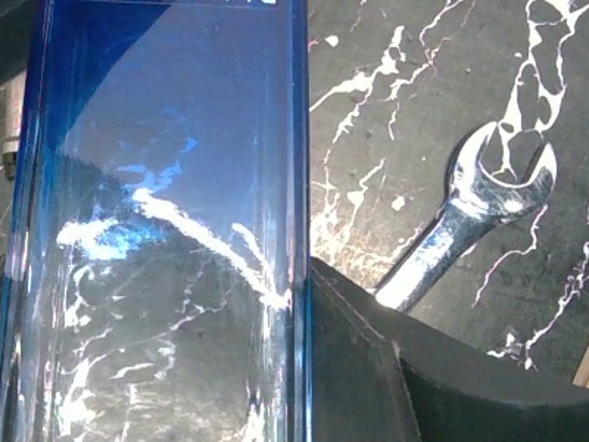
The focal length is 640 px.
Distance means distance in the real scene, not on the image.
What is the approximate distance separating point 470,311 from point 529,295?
1.15 inches

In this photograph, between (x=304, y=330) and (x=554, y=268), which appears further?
(x=554, y=268)

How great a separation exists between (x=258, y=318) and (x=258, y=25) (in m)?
0.06

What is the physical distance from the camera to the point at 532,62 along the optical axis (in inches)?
13.63

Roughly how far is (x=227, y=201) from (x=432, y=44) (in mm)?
251

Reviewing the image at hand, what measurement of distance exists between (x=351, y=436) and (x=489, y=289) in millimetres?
251

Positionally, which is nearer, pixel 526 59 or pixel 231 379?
pixel 231 379

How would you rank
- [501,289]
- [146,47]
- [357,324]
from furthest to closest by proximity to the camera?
[501,289], [146,47], [357,324]

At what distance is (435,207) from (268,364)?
9.32 inches

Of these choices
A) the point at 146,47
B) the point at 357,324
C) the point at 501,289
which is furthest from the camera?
the point at 501,289

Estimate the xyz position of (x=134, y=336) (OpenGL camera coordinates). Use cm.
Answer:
(-2.9, -2.1, -11.4)

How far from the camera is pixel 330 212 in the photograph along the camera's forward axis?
33.7cm

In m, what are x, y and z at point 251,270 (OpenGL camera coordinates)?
(-0.009, -0.009, -0.121)

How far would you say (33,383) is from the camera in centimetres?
10.9

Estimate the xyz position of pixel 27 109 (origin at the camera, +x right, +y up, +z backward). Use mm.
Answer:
(-53, 22, -119)

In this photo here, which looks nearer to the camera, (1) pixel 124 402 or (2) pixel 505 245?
(1) pixel 124 402

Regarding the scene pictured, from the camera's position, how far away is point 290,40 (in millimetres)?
132

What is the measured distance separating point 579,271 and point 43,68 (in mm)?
296

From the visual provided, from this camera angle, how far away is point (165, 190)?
12.1cm

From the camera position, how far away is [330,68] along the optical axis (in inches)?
13.36

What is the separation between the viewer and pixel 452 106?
0.34m

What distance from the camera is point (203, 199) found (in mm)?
122

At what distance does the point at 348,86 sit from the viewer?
34.0cm
